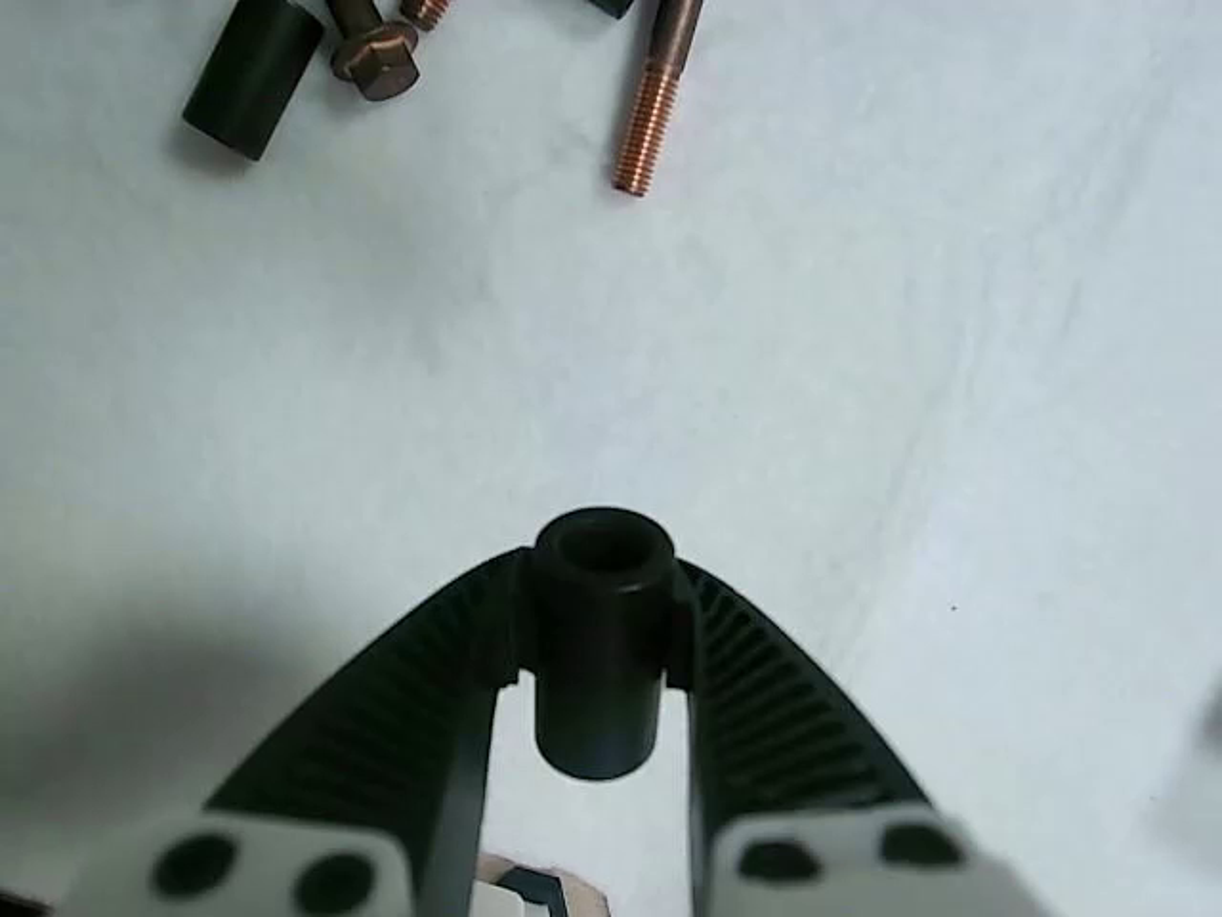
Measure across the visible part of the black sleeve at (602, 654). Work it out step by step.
Physical size ≈ 4.7 cm
Endpoints: (595, 781), (611, 508)
Apparent size = sqrt((611 - 595)^2 + (781 - 508)^2) = 273 px
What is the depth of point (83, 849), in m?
0.225
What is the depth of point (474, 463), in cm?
21.8
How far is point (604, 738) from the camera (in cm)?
14.0
